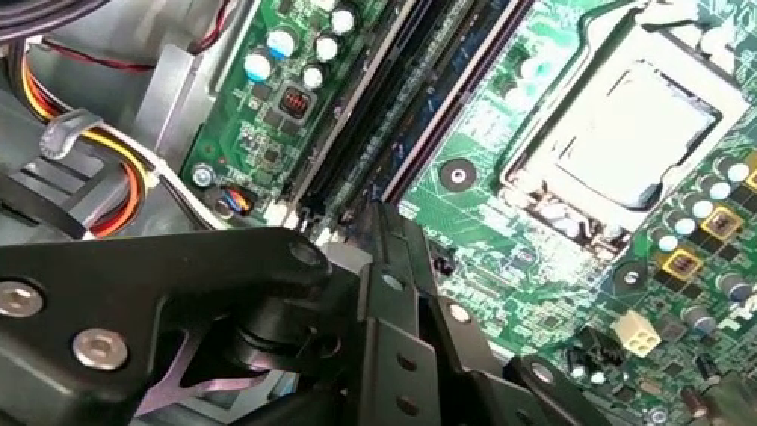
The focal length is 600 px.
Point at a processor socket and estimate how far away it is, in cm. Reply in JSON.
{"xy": [641, 106], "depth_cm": 17.9}
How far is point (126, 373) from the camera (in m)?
0.07
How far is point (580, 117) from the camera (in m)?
0.18
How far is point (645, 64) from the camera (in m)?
0.17
